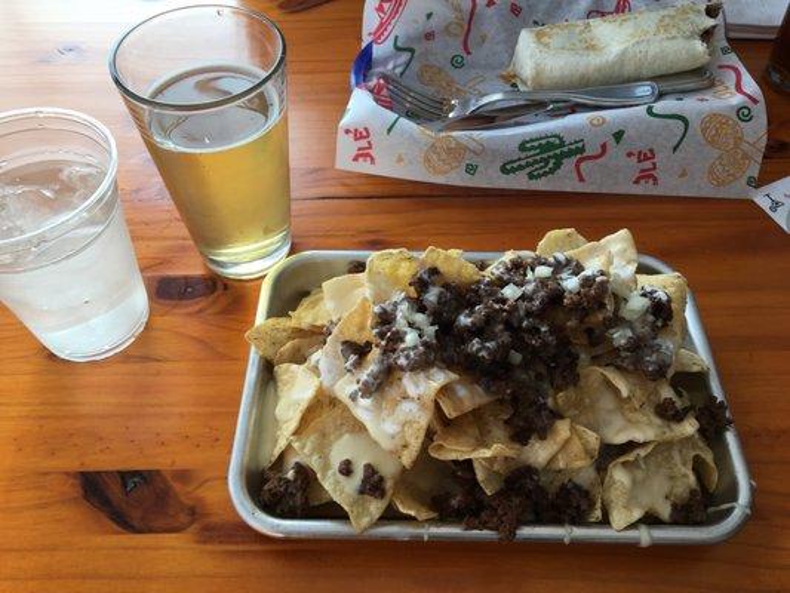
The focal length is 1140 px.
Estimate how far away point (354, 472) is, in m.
0.495
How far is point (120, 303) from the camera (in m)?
0.575
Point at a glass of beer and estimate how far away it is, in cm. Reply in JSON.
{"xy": [214, 128], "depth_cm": 53.7}
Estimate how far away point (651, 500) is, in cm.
49.2
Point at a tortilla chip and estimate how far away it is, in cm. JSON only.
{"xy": [621, 406], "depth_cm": 50.6}
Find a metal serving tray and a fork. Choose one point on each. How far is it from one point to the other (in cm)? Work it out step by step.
Metal serving tray: pixel (331, 527), depth ≈ 48.9 cm
Fork: pixel (540, 97), depth ≈ 68.4 cm
Offset across the image ≈ 24.6 cm
Depth offset = 68.4 − 48.9 = 19.5 cm
Distance = √(offset across the image² + depth offset²) = √(24.6² + 19.5²) = 31.4 cm
